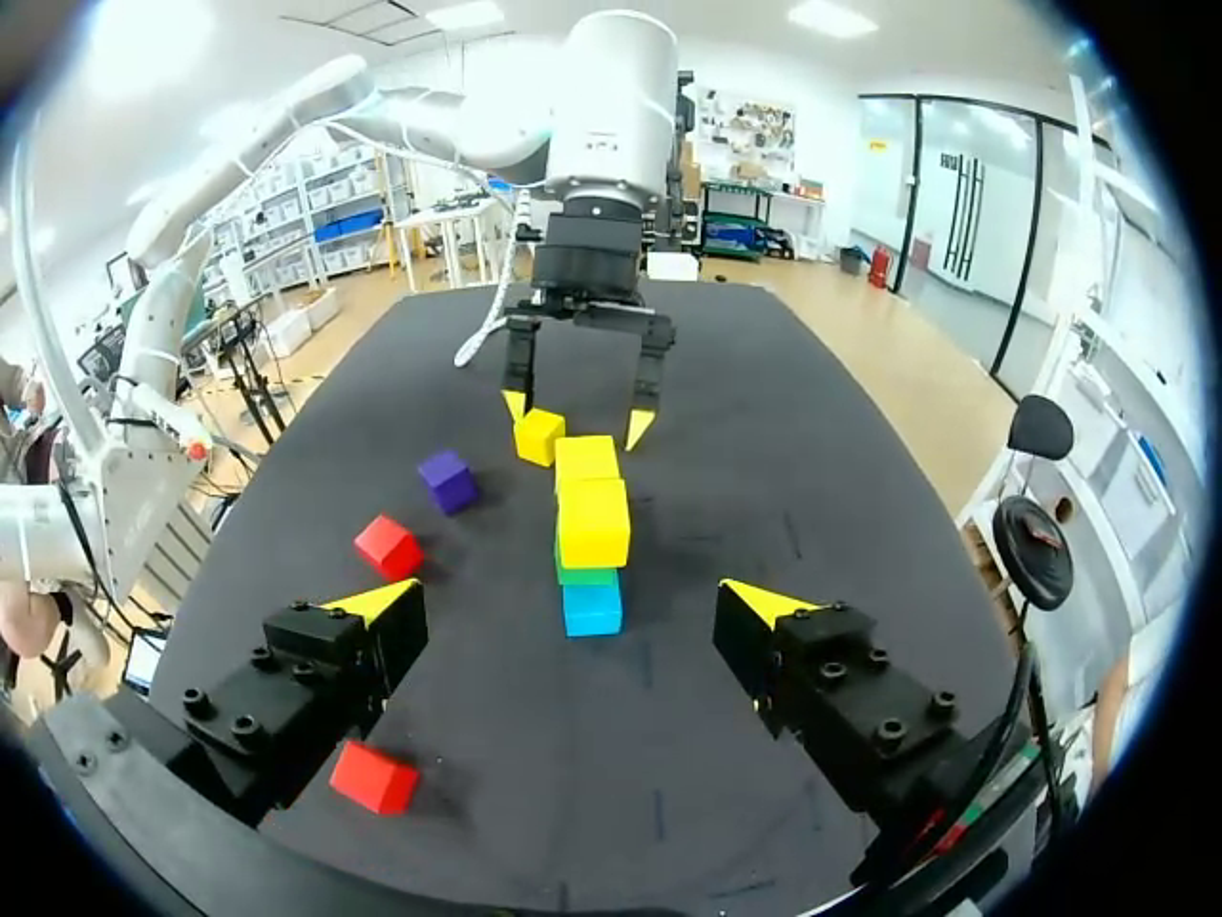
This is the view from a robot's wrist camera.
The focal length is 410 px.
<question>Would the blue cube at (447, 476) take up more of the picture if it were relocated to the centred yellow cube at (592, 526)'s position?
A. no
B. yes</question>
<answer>B.</answer>
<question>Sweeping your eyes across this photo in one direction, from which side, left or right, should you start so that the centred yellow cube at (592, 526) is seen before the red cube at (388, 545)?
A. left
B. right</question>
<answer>B.</answer>
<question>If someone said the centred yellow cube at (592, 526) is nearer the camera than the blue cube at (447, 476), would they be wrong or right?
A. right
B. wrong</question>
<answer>A.</answer>
